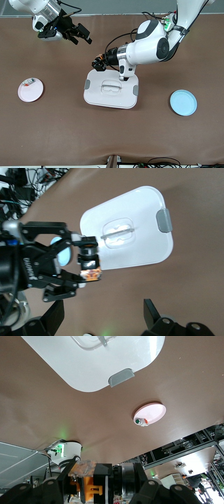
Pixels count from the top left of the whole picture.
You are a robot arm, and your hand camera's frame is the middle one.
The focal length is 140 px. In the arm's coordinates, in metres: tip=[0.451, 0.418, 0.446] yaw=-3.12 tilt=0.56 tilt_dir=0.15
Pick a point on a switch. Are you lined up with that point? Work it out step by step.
Switch: at (88, 254)
Where the gripper would land: (160, 256)
Gap right in the image ~ -0.083 m
Gap up in the image ~ 0.040 m
Image right, in the arm's axes = (cos(yaw), sin(yaw)) = (cos(-3.12), sin(-3.12)) = (-1.000, -0.022)
Image up, in the arm's axes = (-sin(yaw), cos(yaw)) = (0.022, -1.000)
Move = gap right * image right + gap up * image up = -0.083 * (-1.000, -0.022) + 0.040 * (0.022, -1.000) = (0.084, -0.038) m
New position = tip + move = (0.451, 0.418) + (0.084, -0.038) = (0.535, 0.380) m
Length of the move = sqrt(0.084**2 + (-0.038)**2) = 0.092 m
Lined up (within 0.02 m)? 0.092 >= 0.02, so no
